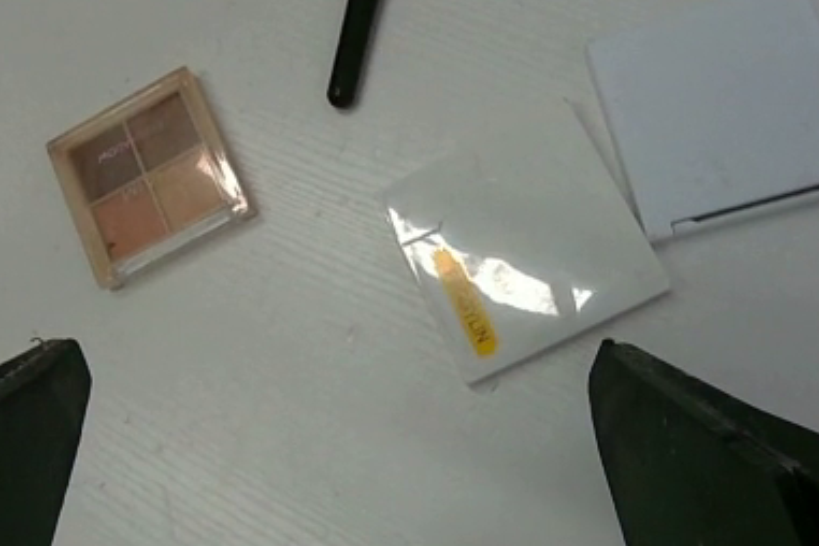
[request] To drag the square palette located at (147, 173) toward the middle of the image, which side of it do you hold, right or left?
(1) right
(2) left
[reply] (1) right
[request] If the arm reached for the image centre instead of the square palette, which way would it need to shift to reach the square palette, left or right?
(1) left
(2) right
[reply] (1) left
